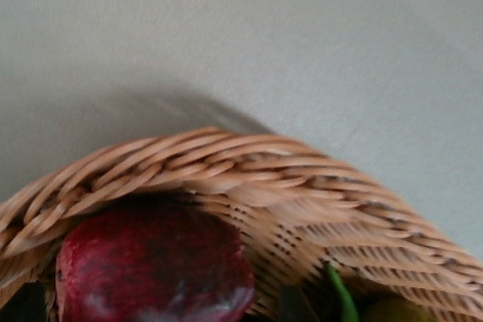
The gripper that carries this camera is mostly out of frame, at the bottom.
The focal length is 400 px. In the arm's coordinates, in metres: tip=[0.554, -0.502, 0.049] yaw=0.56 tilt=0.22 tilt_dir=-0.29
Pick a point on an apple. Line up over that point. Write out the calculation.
Apple: pixel (149, 296)
Spot straight below the gripper: (161, 307)
Gap right in the image ≈ -0.005 m
Gap up in the image ≈ 0.020 m
Image right, in the arm's axes = (cos(yaw), sin(yaw)) = (cos(0.56), sin(0.56)) = (0.847, 0.531)
Image up, in the arm's axes = (-sin(yaw), cos(yaw)) = (-0.531, 0.847)
Move = gap right · image right + gap up · image up = -0.005 · (0.847, 0.531) + 0.020 · (-0.531, 0.847) = (-0.015, 0.014) m
Target = tip + move = (0.554, -0.502) + (-0.015, 0.014) = (0.539, -0.488) m
Length of the move = √((-0.015)² + 0.014²) = 0.021 m
Lined up already (within 0.02 m)? 0.021 ≥ 0.02, so no
